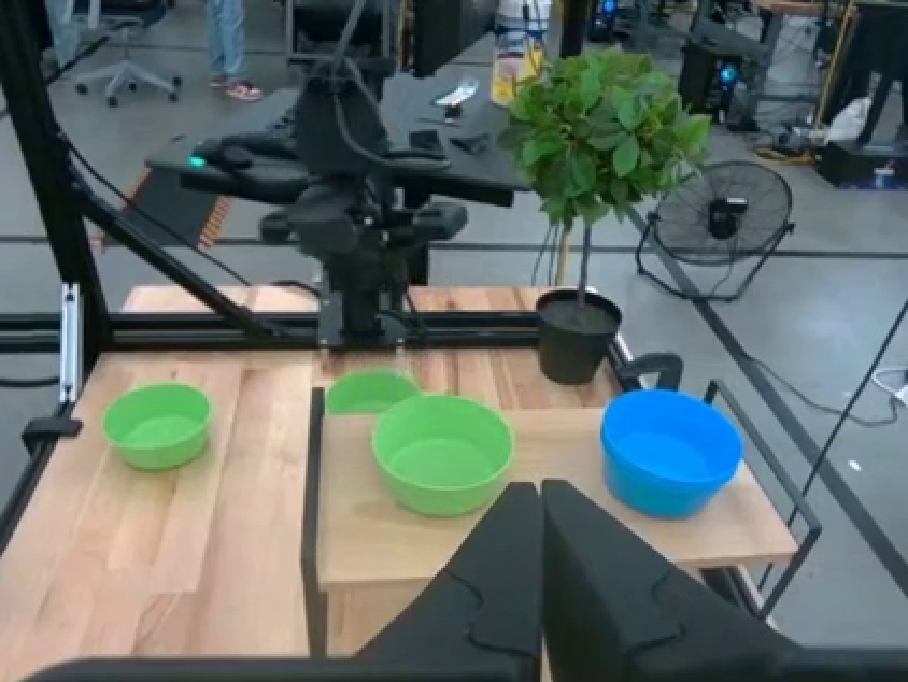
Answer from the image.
Find the true width of the blue bowl at 668,437. Measure in m.
Answer:
0.113 meters
Say which is more distant from the camera: the blue bowl at 668,437 or the top green bowl at 366,390.
Answer:
the top green bowl
